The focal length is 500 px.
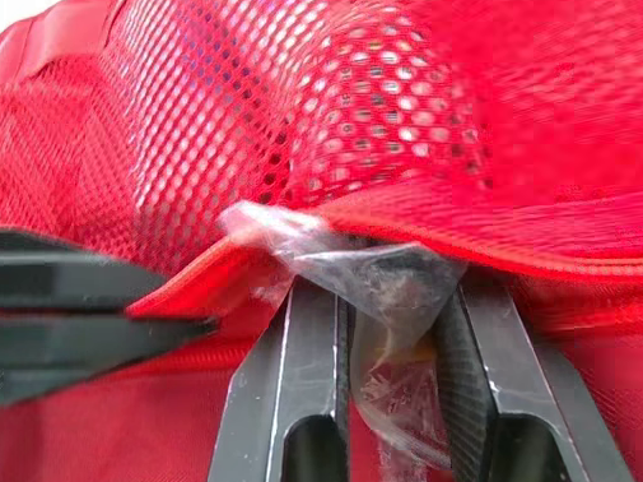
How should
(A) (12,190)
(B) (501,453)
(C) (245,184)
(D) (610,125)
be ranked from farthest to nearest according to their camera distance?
1. (A) (12,190)
2. (C) (245,184)
3. (D) (610,125)
4. (B) (501,453)

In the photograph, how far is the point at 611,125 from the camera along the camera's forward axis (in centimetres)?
8.9

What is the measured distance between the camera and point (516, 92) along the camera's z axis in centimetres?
9.7

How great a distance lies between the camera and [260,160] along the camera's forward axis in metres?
0.12

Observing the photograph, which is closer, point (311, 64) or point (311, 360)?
point (311, 360)

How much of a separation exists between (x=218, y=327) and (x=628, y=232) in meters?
0.08

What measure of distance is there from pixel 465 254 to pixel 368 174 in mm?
27

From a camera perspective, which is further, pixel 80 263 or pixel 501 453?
pixel 80 263

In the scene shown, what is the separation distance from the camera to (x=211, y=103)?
13.9 centimetres

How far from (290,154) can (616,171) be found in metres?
0.06

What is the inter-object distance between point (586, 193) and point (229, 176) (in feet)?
0.27

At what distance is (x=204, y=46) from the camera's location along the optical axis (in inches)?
5.80

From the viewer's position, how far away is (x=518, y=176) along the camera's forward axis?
8.9cm

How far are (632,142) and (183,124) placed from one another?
11.0 centimetres

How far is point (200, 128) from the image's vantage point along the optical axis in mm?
137

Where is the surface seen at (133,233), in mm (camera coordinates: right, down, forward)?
(-53, -2, 139)

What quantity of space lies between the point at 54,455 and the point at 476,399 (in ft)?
0.43

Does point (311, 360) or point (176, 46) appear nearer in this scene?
point (311, 360)

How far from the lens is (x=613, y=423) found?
0.07 m

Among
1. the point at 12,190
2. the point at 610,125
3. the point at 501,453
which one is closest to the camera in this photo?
the point at 501,453

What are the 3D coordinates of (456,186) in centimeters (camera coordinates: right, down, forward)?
(2.3, -0.9, 8.4)

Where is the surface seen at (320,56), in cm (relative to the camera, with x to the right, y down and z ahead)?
(0.0, -4.0, 10.8)

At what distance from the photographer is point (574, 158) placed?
9.0cm
